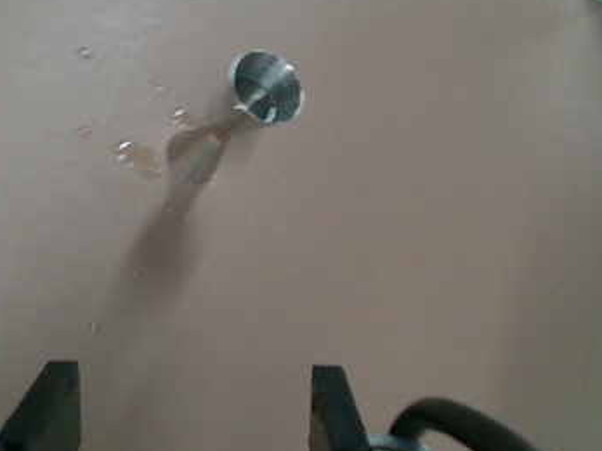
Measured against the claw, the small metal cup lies right.
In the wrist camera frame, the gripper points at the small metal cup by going up.
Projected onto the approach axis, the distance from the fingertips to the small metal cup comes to 24.4 centimeters.
